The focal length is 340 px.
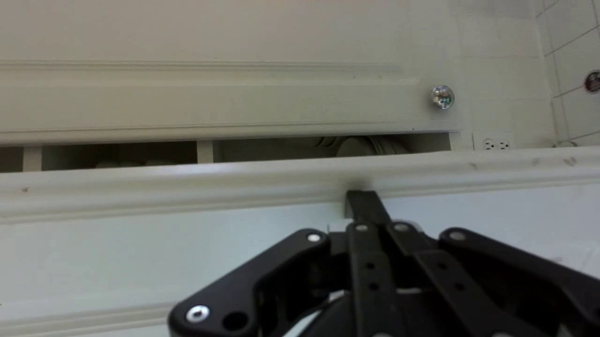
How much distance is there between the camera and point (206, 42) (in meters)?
0.40

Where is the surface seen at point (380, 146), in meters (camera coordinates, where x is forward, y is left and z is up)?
(0.473, -0.108, 0.033)

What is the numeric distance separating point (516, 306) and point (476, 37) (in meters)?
0.92

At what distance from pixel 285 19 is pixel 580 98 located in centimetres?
75.3

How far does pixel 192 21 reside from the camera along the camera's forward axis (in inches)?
15.72

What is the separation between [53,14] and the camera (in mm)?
371

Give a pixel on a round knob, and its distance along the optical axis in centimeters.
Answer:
[442, 97], 43.3 centimeters

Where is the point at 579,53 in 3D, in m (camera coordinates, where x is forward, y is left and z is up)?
(0.784, -0.632, 0.268)

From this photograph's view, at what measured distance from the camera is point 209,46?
39.8cm

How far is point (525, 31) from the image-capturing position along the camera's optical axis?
34.96 inches

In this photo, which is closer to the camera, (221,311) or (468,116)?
(221,311)

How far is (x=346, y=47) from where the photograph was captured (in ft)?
1.42

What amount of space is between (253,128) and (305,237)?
0.29 meters

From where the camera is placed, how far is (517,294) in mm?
103

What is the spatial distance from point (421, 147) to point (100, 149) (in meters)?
0.43

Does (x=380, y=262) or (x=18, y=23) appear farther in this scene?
(x=18, y=23)

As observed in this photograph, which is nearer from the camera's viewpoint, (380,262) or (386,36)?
(380,262)

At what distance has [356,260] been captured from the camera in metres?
0.10
